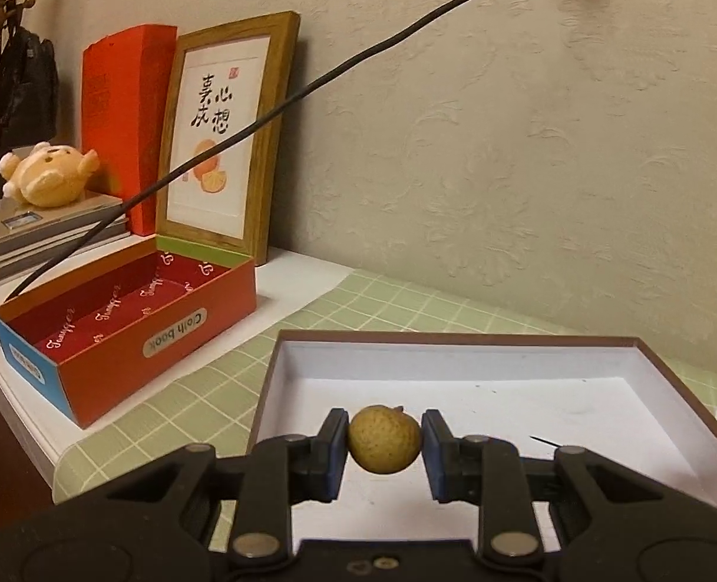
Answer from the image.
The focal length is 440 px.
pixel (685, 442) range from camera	26.6 centimeters
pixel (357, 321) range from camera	45.9 centimeters
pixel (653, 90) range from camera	34.6 centimeters
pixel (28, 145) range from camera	82.1 centimeters
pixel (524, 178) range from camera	45.6 centimeters
